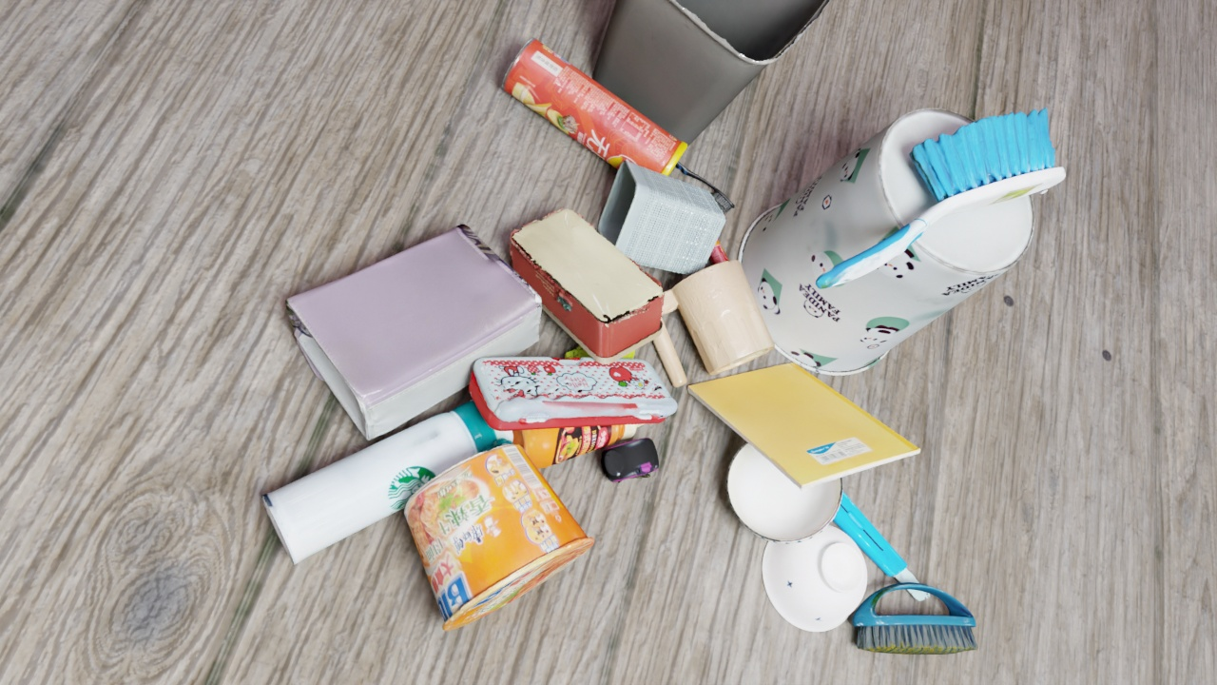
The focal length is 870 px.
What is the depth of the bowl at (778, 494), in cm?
91.1
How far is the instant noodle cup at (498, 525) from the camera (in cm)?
77.6
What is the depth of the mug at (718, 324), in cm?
95.9
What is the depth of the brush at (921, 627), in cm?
92.6
